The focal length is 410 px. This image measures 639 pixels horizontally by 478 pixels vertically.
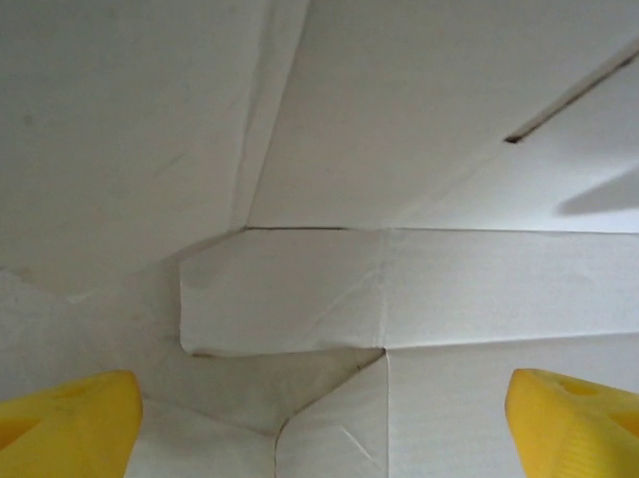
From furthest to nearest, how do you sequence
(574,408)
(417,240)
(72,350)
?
(417,240) → (72,350) → (574,408)

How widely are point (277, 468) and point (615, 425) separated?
3.42 inches

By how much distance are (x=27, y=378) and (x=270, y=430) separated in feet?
0.211

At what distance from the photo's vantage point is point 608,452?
0.063 m

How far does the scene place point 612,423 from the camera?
66 mm

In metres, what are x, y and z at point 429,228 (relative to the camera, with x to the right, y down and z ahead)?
(0.035, -0.003, 0.128)

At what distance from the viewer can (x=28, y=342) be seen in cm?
10.2

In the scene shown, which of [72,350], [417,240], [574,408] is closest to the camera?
[574,408]

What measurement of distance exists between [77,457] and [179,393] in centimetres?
4.0

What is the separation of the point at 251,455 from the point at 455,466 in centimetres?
6.7

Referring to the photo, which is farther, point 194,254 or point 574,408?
point 194,254

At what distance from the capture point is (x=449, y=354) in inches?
5.24

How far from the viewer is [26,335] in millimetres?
102

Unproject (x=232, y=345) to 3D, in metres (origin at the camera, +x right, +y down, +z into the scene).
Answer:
(-0.024, 0.030, 0.115)

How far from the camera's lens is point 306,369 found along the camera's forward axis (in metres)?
0.120

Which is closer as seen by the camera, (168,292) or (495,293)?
(168,292)

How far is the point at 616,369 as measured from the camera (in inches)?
5.96

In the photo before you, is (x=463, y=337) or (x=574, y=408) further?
(x=463, y=337)

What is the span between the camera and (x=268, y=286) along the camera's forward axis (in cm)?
11.8

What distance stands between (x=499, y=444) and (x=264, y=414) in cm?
8.2

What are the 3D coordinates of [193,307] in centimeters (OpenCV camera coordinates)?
(-3.5, 1.9, 11.3)

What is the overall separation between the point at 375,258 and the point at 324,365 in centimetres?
3.6

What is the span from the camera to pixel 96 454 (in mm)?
77
